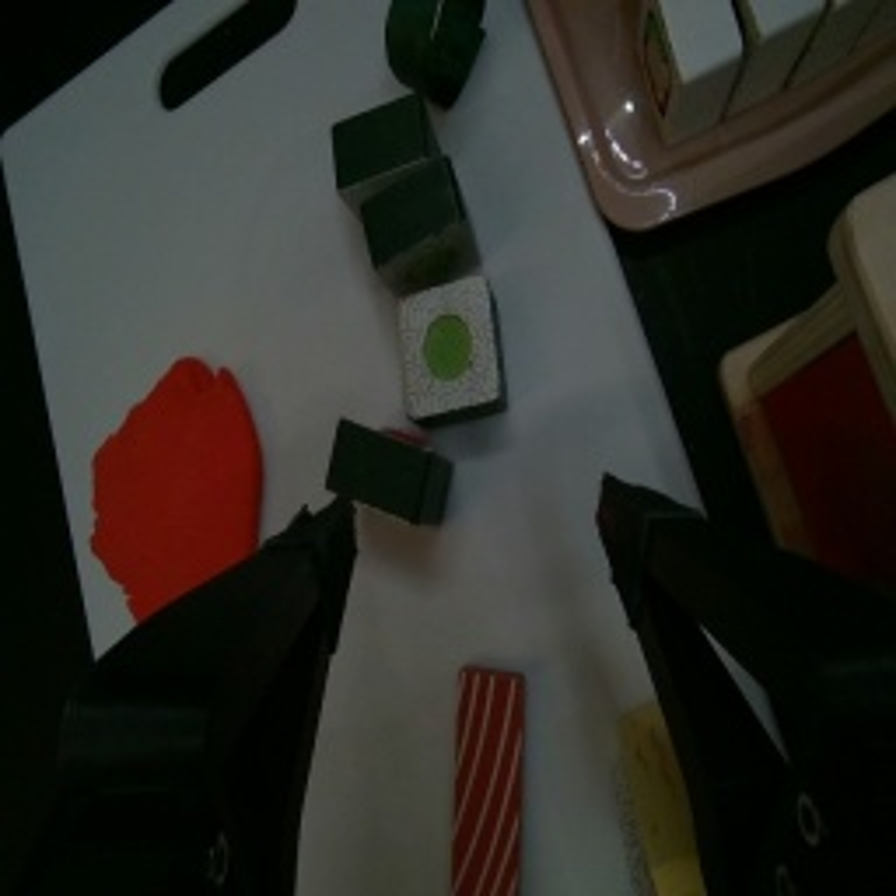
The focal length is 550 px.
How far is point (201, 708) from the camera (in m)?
0.071
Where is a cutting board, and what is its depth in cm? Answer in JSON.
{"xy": [211, 211], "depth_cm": 26.6}
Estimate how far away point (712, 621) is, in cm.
9.5
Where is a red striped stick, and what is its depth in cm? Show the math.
Pixel: (488, 764)
Edge pixels: (457, 780), (520, 782)
Size in the image = √((520 − 457)² + (782 − 780)²) = 63 px
Actual size ≈ 2.4 cm
Depth = focal length × actual size / size in the image = 550 × 2.4 / 63 = 21.0 cm
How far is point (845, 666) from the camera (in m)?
0.071
